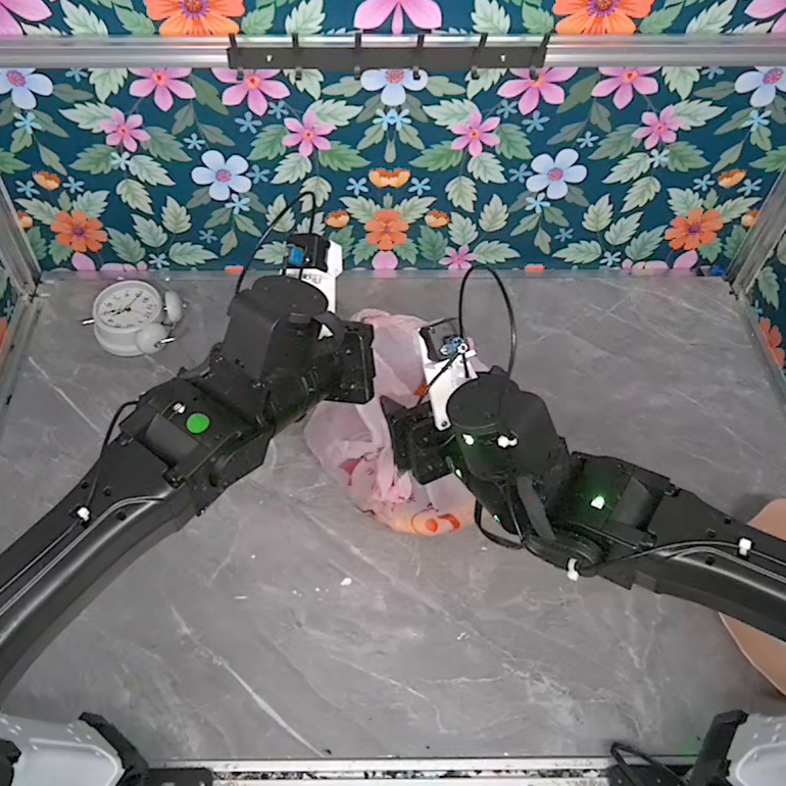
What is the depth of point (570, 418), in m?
1.061
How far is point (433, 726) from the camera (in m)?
0.812
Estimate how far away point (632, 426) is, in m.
1.055
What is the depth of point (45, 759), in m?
0.545
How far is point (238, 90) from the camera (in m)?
1.017
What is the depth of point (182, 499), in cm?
49.4
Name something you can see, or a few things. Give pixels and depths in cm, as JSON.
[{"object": "black hook rail", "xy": [357, 58], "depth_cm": 93.9}]
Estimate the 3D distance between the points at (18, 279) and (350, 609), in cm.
78.1
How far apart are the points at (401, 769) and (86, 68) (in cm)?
92.3
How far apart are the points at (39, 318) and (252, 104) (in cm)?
49.5
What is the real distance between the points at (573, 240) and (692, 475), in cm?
42.1
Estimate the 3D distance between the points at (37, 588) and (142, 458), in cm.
9.9
